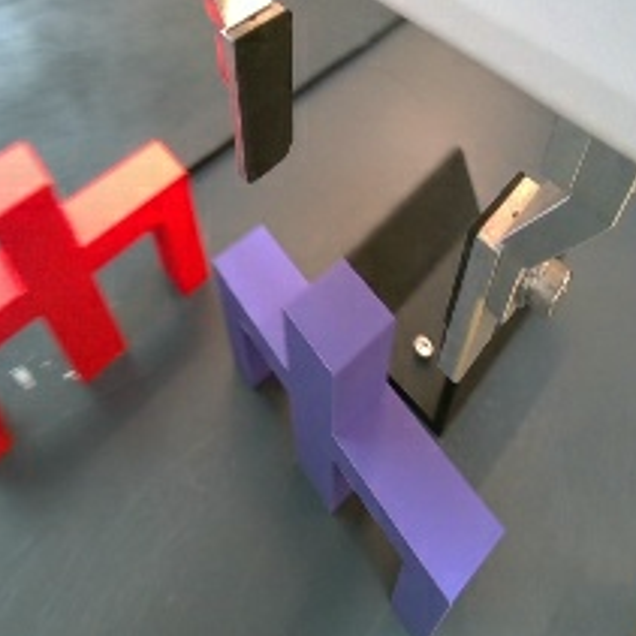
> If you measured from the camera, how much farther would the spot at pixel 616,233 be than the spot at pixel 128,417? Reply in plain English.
My estimate is 6.0 centimetres.
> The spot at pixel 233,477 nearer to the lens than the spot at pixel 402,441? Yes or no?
No
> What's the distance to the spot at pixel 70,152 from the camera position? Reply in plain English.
31.8 centimetres or so.
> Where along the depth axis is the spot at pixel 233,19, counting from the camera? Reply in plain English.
About 14.6 centimetres.
